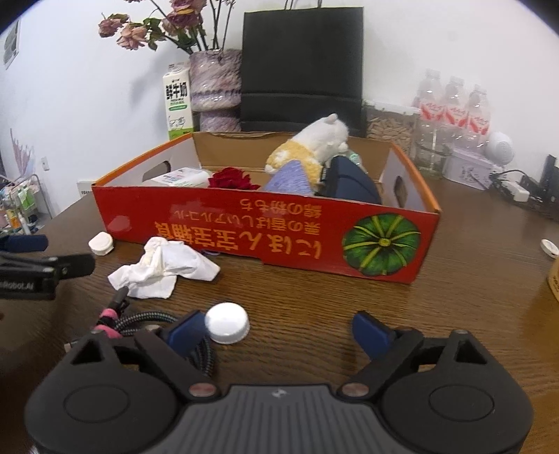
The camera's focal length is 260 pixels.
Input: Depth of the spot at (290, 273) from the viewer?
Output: roughly 21.7 cm
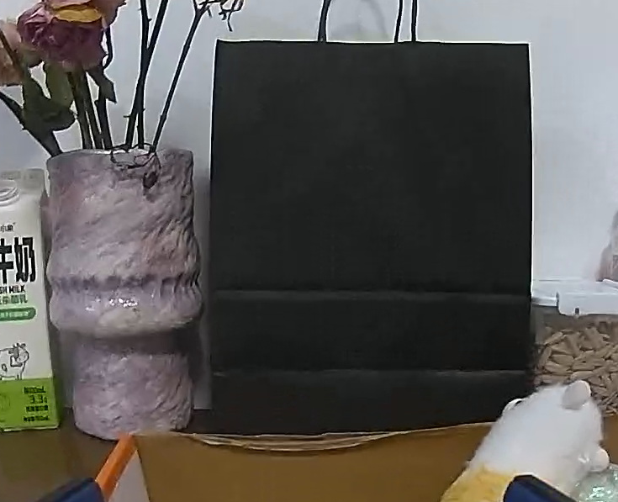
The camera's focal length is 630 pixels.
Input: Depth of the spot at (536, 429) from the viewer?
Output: roughly 28.8 cm
